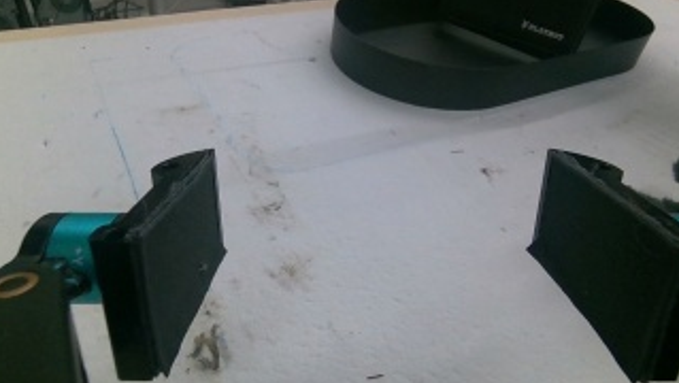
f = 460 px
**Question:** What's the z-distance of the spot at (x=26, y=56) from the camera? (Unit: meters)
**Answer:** about 0.303 m

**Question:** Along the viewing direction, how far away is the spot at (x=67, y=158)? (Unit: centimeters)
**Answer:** about 23.0 cm

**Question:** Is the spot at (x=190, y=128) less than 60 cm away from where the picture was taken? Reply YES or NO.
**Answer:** YES

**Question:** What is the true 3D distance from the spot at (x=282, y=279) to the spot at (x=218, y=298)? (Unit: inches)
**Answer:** about 1.0 in

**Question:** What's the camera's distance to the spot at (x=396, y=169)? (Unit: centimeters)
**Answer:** about 24.8 cm

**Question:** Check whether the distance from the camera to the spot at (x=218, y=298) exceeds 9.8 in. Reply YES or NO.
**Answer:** NO

